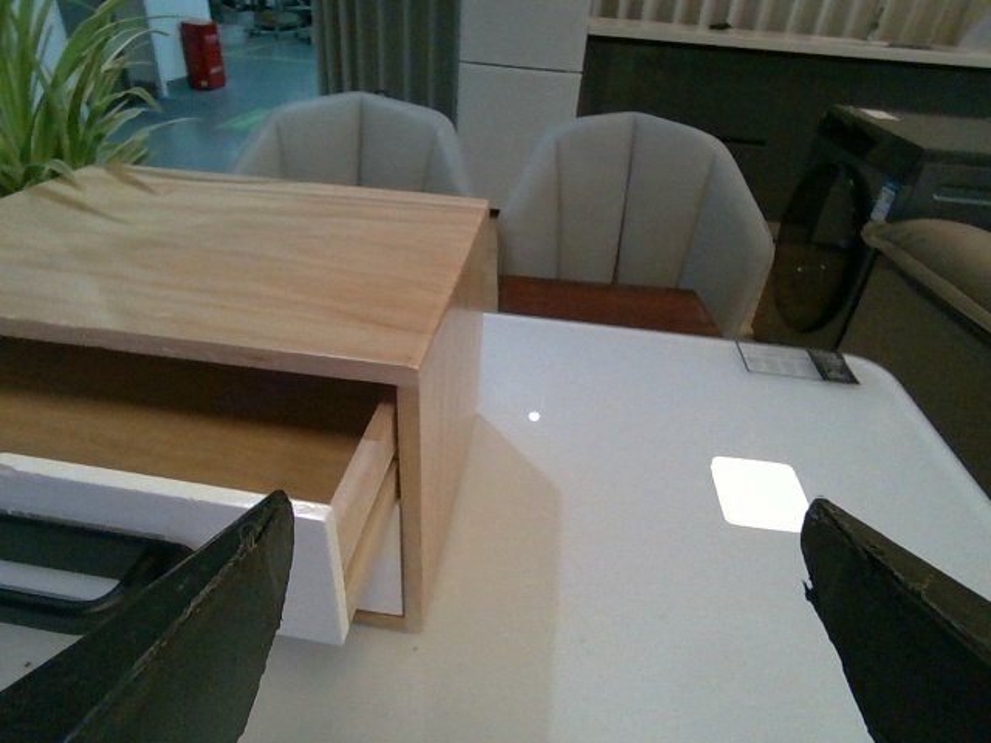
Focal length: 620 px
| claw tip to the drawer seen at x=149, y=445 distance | 33 centimeters |
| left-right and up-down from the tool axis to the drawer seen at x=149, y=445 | 21 centimeters to the left / 14 centimeters down |
